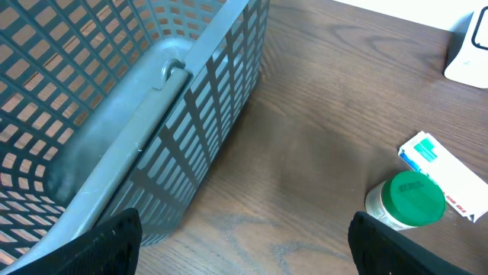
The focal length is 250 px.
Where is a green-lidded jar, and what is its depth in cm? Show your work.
Location: (406, 202)
Edges: (399, 173), (410, 228)
Size in pixels = √((410 − 399)² + (228 − 173)²) = 56 px
Actual size ≈ 6.6 cm
Depth = focal length × actual size / size in pixels = 250 × 6.6 / 56 = 29.5 cm
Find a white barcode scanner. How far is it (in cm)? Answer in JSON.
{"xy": [467, 69], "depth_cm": 44.0}
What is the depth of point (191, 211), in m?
0.386
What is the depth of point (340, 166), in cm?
40.8
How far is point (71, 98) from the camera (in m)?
0.391
